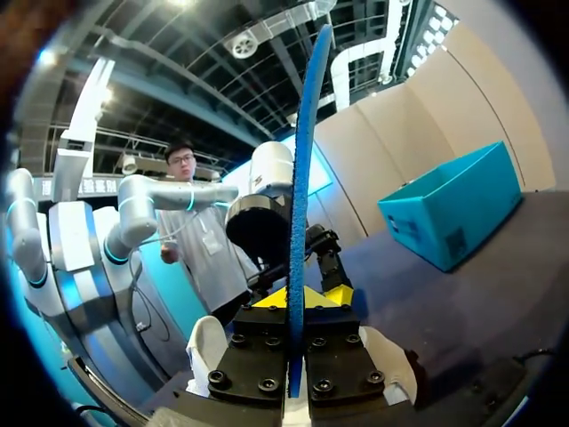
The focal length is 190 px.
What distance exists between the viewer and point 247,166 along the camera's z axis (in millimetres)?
1898

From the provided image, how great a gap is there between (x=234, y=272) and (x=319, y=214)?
123.2 cm

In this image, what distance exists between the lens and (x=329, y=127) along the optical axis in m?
1.891

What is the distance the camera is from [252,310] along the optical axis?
81 mm

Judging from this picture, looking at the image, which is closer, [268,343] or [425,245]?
[268,343]

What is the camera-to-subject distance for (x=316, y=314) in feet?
0.257

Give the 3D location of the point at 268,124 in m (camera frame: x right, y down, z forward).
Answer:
(-0.937, -3.033, 5.479)

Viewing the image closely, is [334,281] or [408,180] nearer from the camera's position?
[334,281]

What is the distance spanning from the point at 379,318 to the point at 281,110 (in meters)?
6.236

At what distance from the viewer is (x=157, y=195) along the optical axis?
44.3cm

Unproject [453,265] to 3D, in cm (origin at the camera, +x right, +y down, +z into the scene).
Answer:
(27.2, 8.1, 23.3)

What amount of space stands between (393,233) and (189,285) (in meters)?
2.747

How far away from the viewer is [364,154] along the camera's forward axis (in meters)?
1.818

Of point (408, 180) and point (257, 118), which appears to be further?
point (257, 118)

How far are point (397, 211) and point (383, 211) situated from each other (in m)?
0.144

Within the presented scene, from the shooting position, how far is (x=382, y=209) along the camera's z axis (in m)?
0.545

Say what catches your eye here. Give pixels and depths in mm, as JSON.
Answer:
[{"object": "black insole", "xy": [303, 159], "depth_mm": 76}]

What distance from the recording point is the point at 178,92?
2713 millimetres
